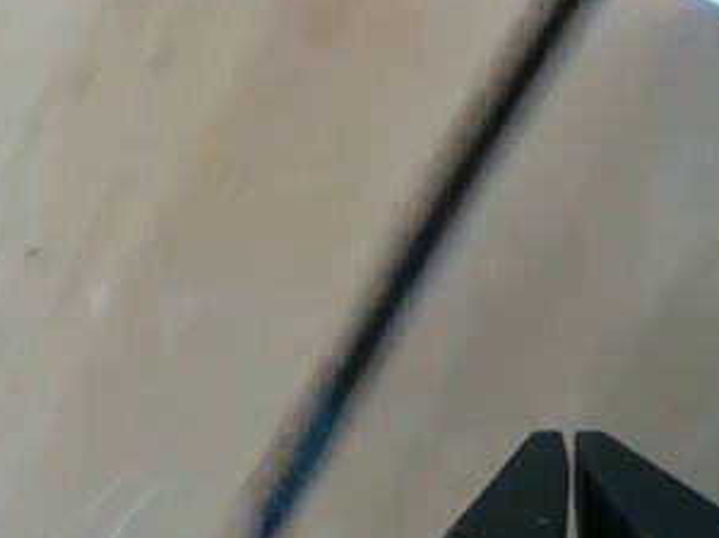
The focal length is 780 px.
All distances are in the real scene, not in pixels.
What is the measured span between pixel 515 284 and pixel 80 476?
3.81 inches

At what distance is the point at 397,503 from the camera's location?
137 millimetres

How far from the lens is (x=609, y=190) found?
0.424 feet

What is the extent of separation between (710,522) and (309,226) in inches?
3.86

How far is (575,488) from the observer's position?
0.09 metres

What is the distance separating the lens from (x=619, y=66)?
132 millimetres

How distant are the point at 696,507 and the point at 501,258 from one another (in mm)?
68

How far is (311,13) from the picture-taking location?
0.16m

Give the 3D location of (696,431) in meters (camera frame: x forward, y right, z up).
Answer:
(0.118, 0.054, -0.026)

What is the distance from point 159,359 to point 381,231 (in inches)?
2.05

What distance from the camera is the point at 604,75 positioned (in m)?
0.13

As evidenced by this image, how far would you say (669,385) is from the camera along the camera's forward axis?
120mm

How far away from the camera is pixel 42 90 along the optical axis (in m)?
0.18

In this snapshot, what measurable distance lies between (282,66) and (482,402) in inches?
3.01

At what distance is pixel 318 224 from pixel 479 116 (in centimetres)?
3.6

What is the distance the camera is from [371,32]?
15.3 centimetres

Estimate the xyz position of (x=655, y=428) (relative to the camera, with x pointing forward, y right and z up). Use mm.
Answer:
(120, 48, -26)

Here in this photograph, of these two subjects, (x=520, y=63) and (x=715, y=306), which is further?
(x=520, y=63)

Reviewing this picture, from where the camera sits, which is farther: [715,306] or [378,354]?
[378,354]

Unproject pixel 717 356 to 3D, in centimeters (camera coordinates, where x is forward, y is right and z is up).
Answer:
(11.8, 5.8, -1.4)

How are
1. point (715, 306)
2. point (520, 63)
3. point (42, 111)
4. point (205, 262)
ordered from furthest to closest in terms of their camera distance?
1. point (42, 111)
2. point (205, 262)
3. point (520, 63)
4. point (715, 306)

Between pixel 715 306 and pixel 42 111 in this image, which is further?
pixel 42 111

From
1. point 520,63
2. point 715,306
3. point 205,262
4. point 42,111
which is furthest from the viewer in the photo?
point 42,111
